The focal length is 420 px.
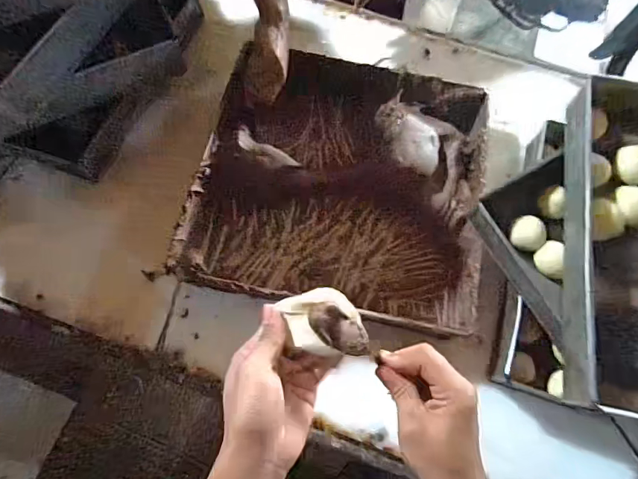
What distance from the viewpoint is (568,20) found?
1758mm

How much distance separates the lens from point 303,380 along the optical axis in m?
0.389

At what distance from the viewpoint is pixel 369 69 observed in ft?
2.247

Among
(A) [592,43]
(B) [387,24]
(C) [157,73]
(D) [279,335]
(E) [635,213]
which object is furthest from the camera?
(A) [592,43]

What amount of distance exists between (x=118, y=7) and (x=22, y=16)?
0.145m

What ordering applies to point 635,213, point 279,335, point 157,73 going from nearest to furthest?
point 279,335, point 635,213, point 157,73

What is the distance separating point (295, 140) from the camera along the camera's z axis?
0.704 metres

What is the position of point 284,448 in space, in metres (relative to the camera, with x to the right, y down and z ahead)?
(-0.029, 0.175, 0.348)

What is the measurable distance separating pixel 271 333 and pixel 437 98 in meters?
0.497

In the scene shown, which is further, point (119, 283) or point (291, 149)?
point (291, 149)

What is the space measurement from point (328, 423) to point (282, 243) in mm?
263

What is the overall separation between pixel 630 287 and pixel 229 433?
0.486m

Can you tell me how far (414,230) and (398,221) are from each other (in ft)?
0.096

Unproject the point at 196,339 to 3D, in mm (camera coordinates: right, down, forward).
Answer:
(-174, 141, 589)

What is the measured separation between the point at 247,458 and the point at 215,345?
28.8cm

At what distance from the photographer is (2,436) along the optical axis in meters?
1.302

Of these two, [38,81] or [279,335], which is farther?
[38,81]

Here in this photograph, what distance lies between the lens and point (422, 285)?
62.5 centimetres

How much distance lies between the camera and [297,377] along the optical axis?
388 mm

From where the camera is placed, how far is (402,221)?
65.8cm

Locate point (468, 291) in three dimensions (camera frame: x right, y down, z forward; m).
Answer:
(0.205, 0.071, 0.570)

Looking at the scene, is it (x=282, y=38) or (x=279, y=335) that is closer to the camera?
(x=279, y=335)

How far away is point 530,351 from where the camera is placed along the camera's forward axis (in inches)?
23.15
